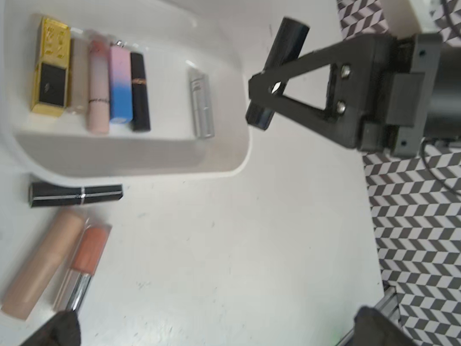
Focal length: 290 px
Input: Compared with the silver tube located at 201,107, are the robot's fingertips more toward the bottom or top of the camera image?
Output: Bottom.
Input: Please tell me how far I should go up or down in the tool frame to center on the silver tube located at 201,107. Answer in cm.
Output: Down by 3.4 centimeters.
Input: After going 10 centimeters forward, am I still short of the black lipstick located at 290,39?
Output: Yes.
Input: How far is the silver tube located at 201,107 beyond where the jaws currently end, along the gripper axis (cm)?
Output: 30.0 centimeters.
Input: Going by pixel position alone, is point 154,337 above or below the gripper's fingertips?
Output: Below.
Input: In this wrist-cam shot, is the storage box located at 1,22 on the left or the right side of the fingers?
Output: Left.
